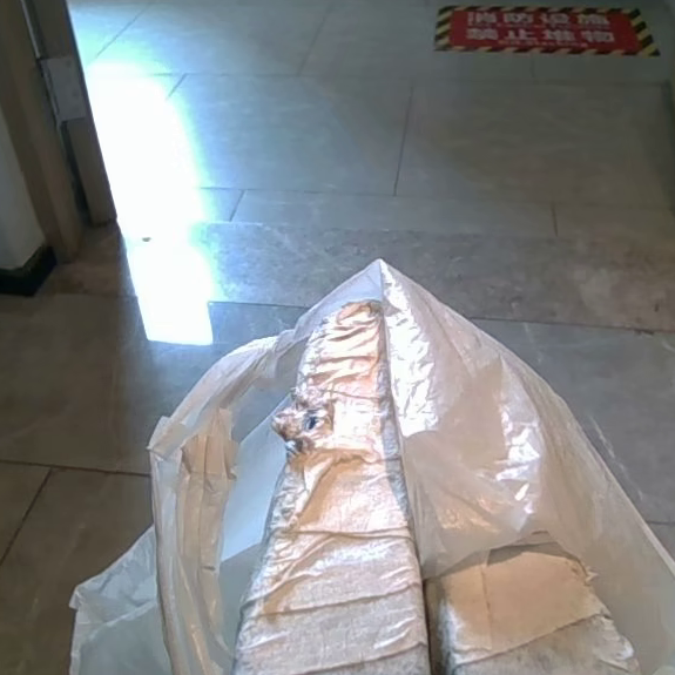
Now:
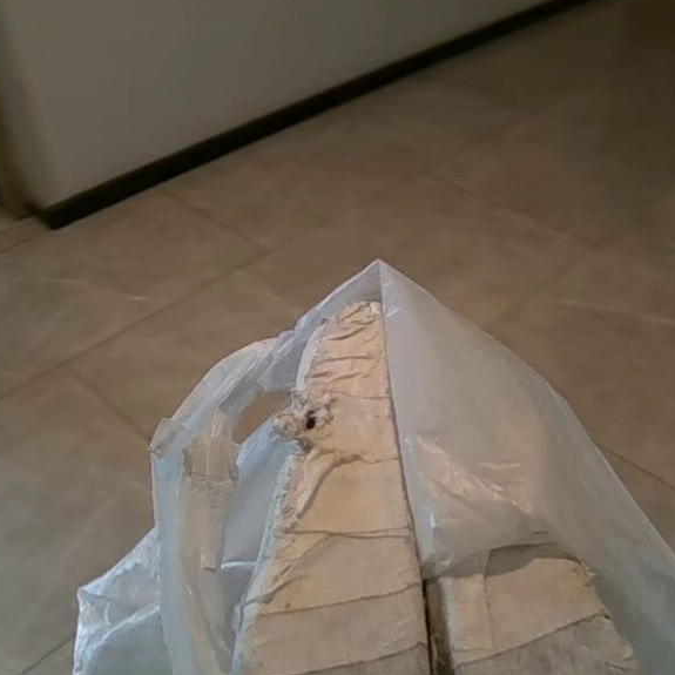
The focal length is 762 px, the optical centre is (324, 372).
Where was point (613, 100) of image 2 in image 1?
out of view
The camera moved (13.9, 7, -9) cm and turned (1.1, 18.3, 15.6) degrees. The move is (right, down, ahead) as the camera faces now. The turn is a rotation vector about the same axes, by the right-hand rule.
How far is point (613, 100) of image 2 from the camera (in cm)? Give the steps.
Same point in image 1: out of view, so can't triangulate
Depth ~ 180.5 cm
